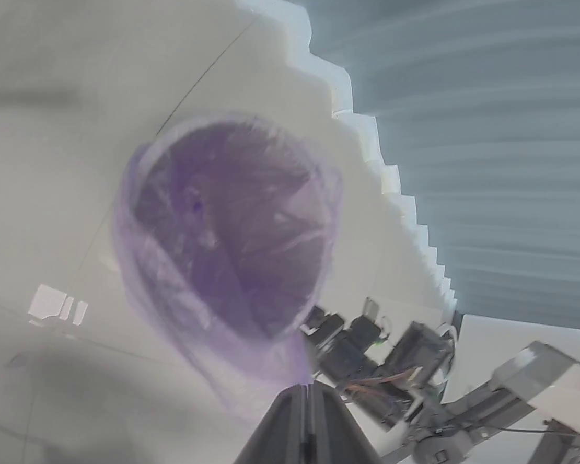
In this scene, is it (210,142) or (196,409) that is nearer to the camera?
(210,142)

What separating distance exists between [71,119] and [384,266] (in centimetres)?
98.3

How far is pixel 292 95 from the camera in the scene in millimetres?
614

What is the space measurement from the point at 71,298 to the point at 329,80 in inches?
30.59

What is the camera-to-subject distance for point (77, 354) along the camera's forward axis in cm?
31.3

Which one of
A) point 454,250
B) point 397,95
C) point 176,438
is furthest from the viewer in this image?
point 454,250

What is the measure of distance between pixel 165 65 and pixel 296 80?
327 mm

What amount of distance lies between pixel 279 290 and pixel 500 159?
770 mm

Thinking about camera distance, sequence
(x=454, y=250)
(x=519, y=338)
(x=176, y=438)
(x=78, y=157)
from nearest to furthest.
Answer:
(x=78, y=157) < (x=176, y=438) < (x=454, y=250) < (x=519, y=338)

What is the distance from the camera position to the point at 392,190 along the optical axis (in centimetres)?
98.7

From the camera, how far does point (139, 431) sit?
365mm

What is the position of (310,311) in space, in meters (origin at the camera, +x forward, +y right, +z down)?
(0.284, 0.021, 0.086)

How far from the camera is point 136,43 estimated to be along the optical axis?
0.356m

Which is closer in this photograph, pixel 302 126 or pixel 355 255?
pixel 302 126

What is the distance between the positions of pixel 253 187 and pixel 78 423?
45.2 cm

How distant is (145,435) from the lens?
37.1cm

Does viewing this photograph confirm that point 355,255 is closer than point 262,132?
No

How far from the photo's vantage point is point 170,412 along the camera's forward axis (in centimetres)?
41.0

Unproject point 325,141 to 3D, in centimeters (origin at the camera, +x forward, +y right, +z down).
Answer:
(70.6, 9.4, -24.4)

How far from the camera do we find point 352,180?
0.805 m

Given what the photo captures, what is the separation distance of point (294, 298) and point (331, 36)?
1.957 ft

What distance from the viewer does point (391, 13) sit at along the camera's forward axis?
437 mm

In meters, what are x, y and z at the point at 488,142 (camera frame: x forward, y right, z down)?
(0.613, 0.535, -0.252)
